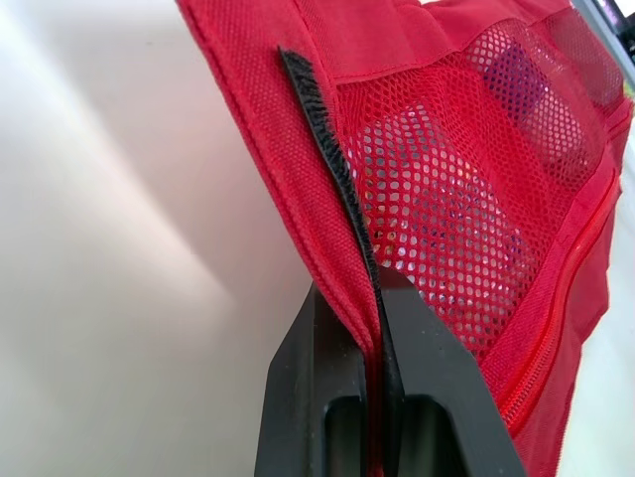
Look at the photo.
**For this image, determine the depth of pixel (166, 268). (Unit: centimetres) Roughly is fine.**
10

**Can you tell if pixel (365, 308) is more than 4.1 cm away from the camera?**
yes

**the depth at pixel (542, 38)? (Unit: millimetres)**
191

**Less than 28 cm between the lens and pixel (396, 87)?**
yes

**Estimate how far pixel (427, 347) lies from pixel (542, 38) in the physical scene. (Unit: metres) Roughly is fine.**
0.20

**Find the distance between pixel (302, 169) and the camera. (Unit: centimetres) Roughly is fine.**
6

